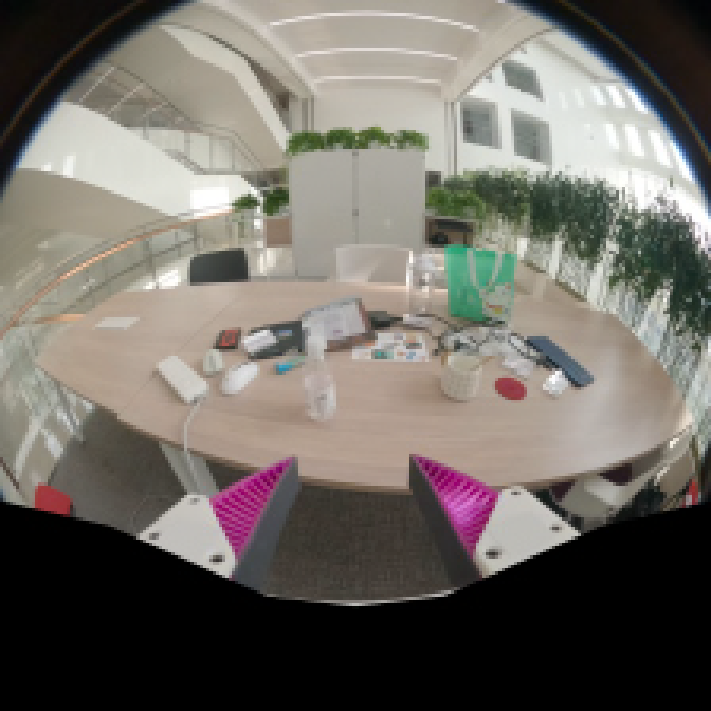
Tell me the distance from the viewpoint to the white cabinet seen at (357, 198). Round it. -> 2.63 m
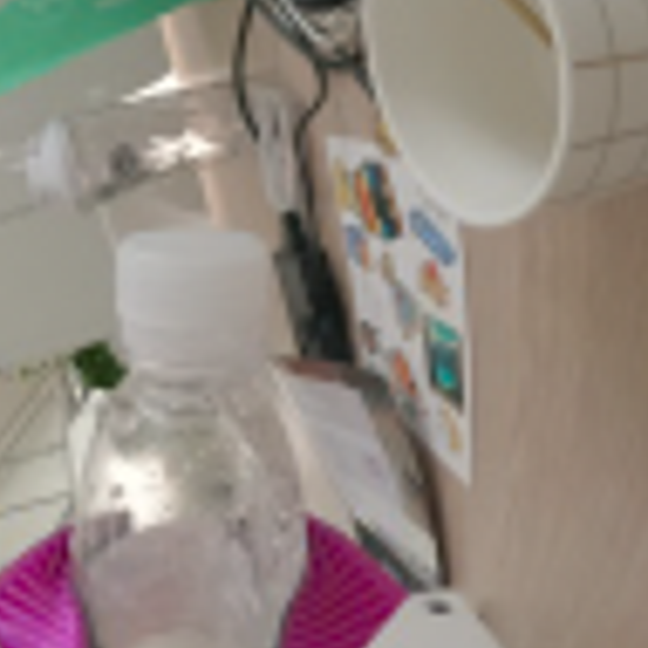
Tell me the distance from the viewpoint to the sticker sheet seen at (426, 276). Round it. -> 0.34 m
